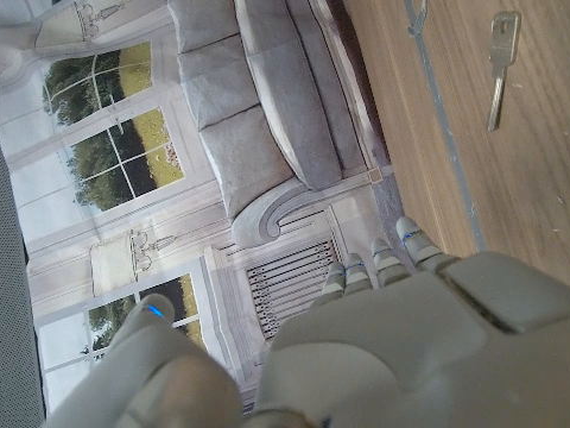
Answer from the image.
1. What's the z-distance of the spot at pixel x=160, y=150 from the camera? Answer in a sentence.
By my estimate, the spot at pixel x=160, y=150 is 24.2 in from the camera.
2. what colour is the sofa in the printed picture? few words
Grey
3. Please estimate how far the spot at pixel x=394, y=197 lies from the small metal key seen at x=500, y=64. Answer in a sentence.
Going straight from the spot at pixel x=394, y=197 to the small metal key seen at x=500, y=64 covers 14.1 in.
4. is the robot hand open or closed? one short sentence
The hand is open.
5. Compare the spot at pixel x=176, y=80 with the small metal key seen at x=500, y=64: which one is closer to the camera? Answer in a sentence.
In the comparison between the spot at pixel x=176, y=80 and the small metal key seen at x=500, y=64, the closer to the camera is the small metal key seen at x=500, y=64.
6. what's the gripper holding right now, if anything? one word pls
Nothing
